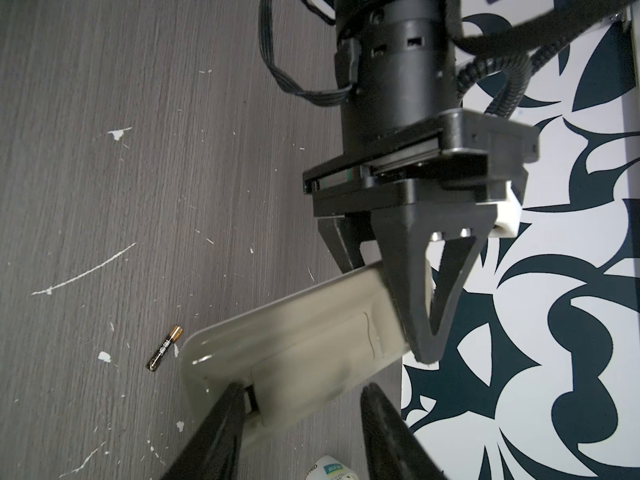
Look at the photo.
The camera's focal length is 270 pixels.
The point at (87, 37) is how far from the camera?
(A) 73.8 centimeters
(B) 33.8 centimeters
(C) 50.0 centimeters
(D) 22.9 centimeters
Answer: D
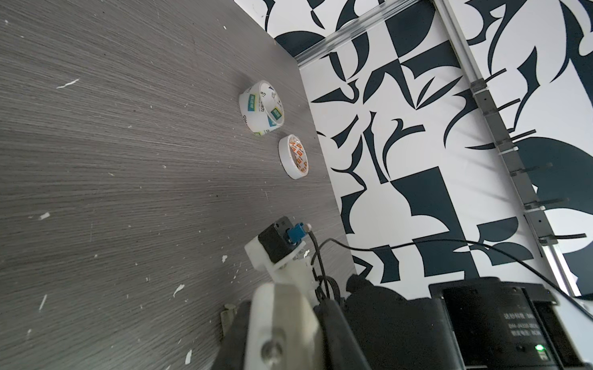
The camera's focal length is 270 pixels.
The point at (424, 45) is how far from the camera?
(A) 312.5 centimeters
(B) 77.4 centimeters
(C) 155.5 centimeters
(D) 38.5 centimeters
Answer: B
